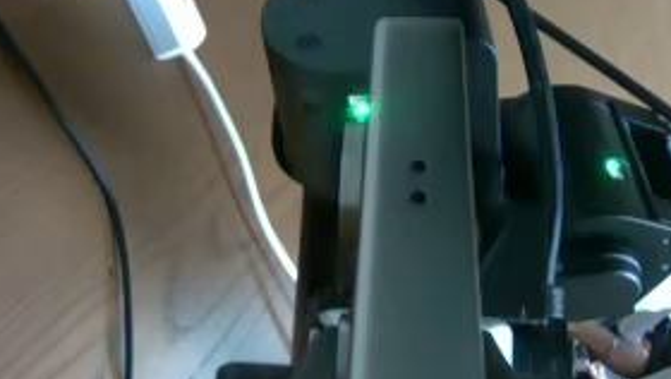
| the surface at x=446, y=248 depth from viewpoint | 3.3 in |
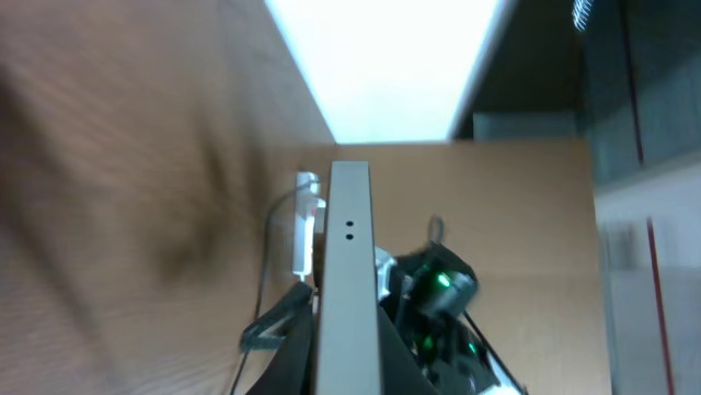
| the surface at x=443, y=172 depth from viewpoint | 45.1 in |
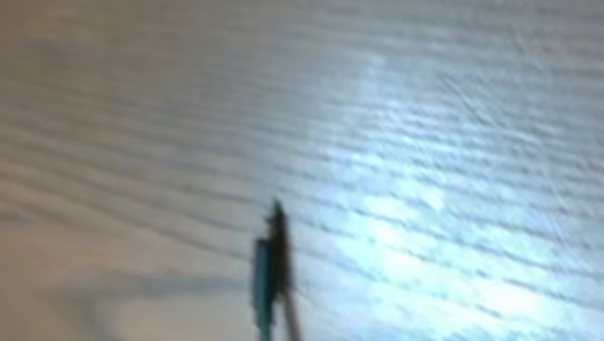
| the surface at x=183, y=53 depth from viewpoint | 8.6 in |
